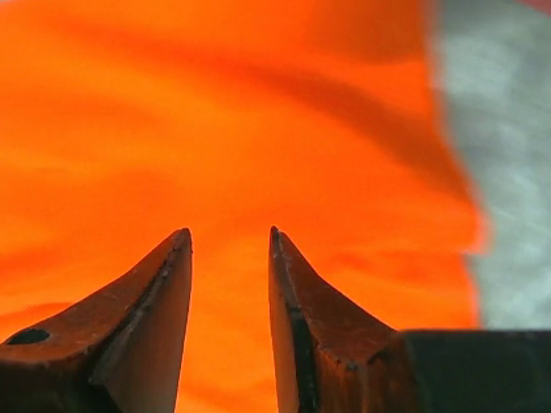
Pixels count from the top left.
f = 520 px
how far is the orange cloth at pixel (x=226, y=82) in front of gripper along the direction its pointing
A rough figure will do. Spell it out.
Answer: seven centimetres
